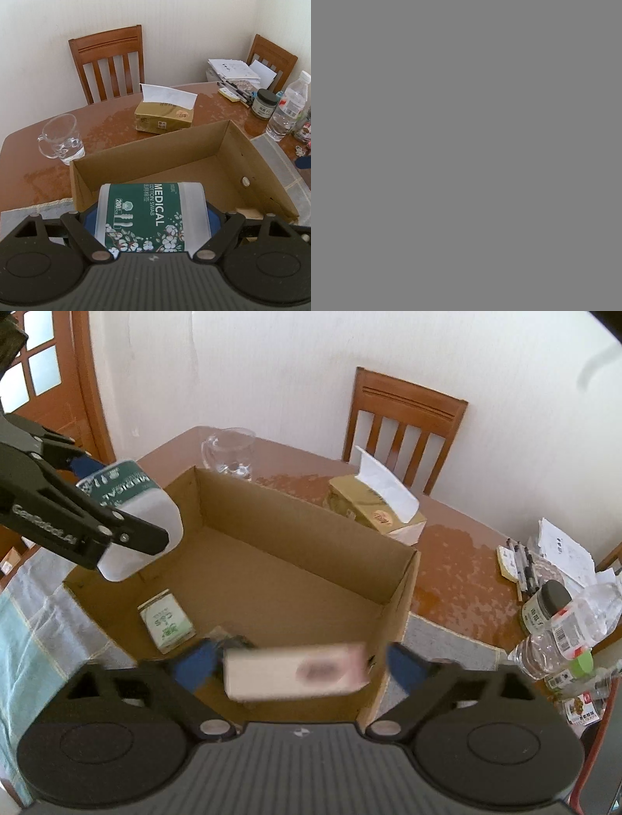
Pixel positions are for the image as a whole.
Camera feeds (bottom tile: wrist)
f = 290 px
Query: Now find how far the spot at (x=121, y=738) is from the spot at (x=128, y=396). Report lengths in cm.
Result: It's about 192.4 cm.
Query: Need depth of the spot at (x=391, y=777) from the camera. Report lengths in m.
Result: Around 0.041 m.
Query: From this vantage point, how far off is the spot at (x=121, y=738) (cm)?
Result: 4.5 cm or so.
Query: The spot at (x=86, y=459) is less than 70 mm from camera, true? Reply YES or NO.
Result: NO
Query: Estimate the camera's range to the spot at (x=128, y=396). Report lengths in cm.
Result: Maybe 125.2 cm.
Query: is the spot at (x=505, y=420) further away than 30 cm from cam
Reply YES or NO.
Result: YES
